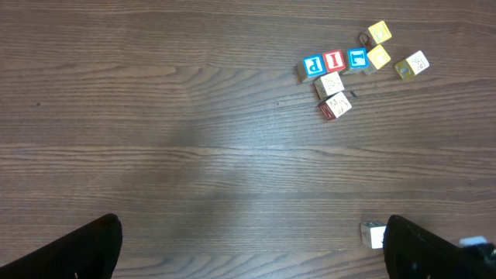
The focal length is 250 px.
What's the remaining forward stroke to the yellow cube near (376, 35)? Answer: 35.1 centimeters.
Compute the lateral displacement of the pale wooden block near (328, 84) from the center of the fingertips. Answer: Right 11.9 centimeters.
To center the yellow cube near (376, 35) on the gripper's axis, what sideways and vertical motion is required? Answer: Right 19.8 centimeters, up 4.8 centimeters.
